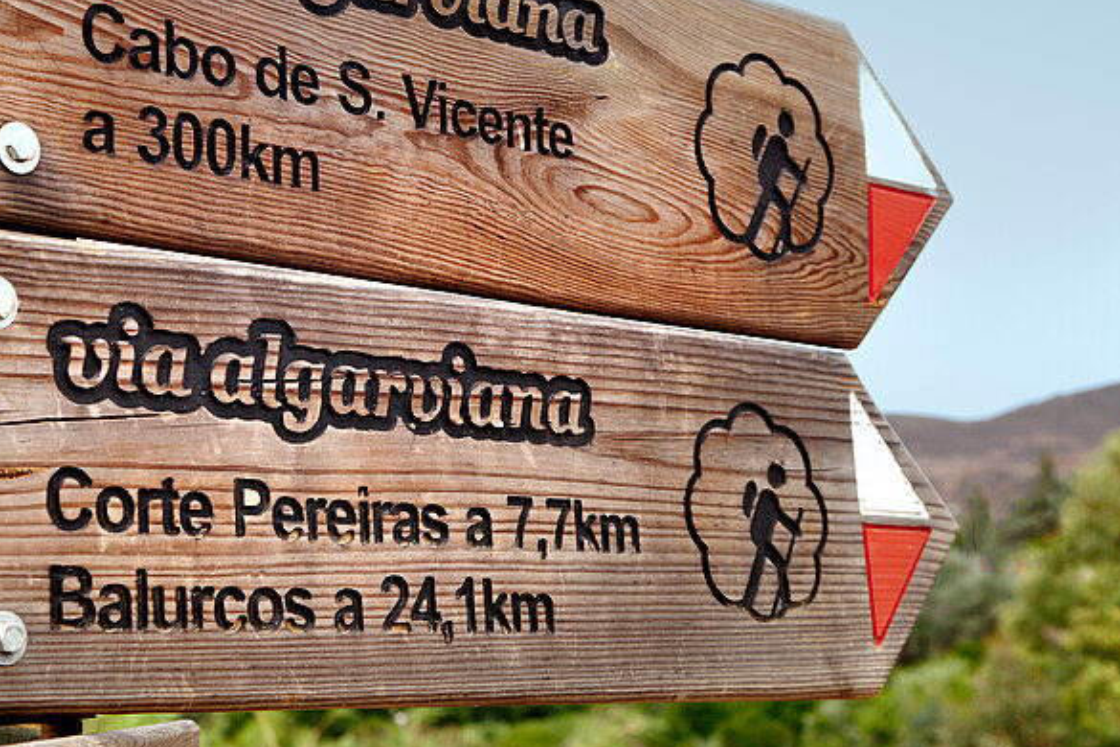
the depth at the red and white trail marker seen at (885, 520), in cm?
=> Approximately 105.8 centimetres.
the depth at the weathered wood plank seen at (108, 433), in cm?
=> Approximately 78.6 centimetres.
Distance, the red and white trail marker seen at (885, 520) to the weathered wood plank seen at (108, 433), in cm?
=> Around 44.9 centimetres, point to point.
